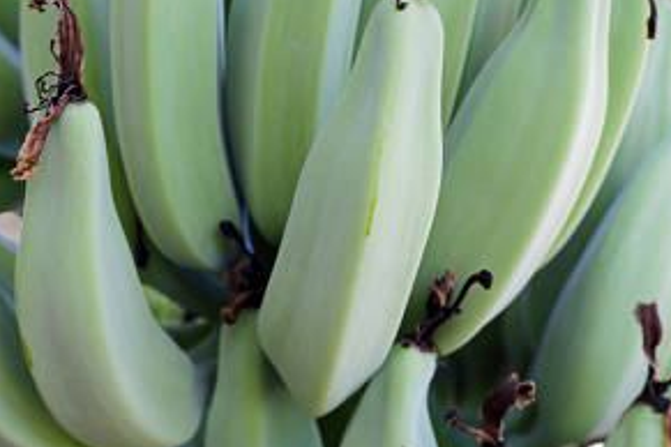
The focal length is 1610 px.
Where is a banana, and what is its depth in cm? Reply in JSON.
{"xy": [360, 201], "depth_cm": 48.3}
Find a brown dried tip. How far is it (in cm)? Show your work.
Pixel: (51, 91)
Edges: (28, 178), (70, 5)
Apparent span = sqrt((70 - 28)**2 + (178 - 5)**2) = 178 px
Actual span ~ 5.4 cm
Depth = focal length * actual span / apparent span = 1610 * 5.4 / 178 = 48.8 cm
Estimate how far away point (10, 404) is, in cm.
53.7
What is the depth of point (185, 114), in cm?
54.7
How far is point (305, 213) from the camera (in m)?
0.498
